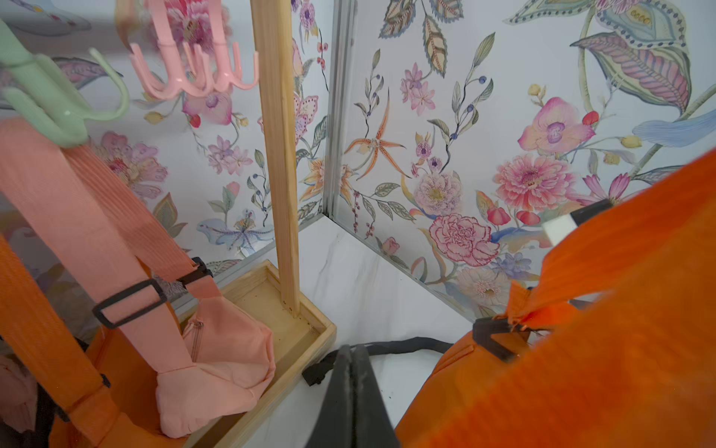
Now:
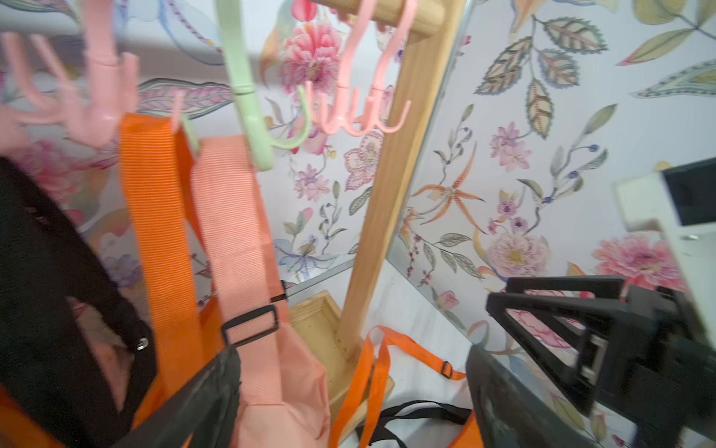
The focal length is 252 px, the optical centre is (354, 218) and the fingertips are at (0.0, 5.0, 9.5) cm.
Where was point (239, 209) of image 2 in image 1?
[63, 191]
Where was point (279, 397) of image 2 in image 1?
[189, 360]
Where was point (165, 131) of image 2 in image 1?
out of view
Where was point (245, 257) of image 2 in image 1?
[95, 239]
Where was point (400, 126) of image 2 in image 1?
[258, 81]
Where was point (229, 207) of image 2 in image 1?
[48, 190]
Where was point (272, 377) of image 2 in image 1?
[176, 345]
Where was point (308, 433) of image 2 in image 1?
[236, 385]
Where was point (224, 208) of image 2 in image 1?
[42, 192]
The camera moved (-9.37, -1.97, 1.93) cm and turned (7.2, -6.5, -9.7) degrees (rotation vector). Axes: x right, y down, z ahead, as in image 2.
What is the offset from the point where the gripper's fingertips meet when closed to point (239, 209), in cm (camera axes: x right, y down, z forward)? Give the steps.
Match in image 1: (63, 191)
Lens distortion: small
Corrected for the turn = (63, 191) rotated by (-7.2, 6.5, 9.7) degrees = (131, 183)
Disparity in x = 131 − 239 = -108 px
Pixels from centre = 131 − 354 = -223 px
Depth = (focal length × move right − pixels from centre × move ahead) / disparity = (252 × (-9.37) − (-223) × 1.93) / (-108) = (-2361.24 − (-430.39)) / (-108) = -1930.85 / (-108) = 17.9 cm
Right of the camera = (x − centre x) × depth / focal length = (239 − 354) × 17.9 / 252 = -8.2 cm
Down from the camera = (y − centre y) × depth / focal length = (209 − 218) × 17.9 / 252 = -0.6 cm
From the fingertips = (right, down, depth) − fingertips = (-8.2, -0.6, 17.9) − (0.0, 5.0, 9.5) = (-8.2, -5.6, 8.4) cm
Between the fingers? no
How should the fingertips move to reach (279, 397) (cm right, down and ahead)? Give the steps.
Match in image 1: (189, 360)
Lens distortion: small
Corrected for the turn = (189, 360) rotated by (-7.2, 6.5, 9.7) degrees = (193, 364)
Disparity in x = 193 − 279 = -86 px
Pixels from centre = 193 − 354 = -161 px
Depth = (focal length × move right − pixels from centre × move ahead) / disparity = (252 × (-9.37) − (-161) × 1.93) / (-86) = (-2361.24 − (-310.73)) / (-86) = -2050.51 / (-86) = 23.8 cm
Right of the camera ≈ -7.1 cm
Down from the camera ≈ 15.8 cm
From the fingertips = (right, down, depth) − fingertips = (-7.1, 15.8, 23.8) − (0.0, 5.0, 9.5) = (-7.1, 10.8, 14.3) cm
Between the fingers? no
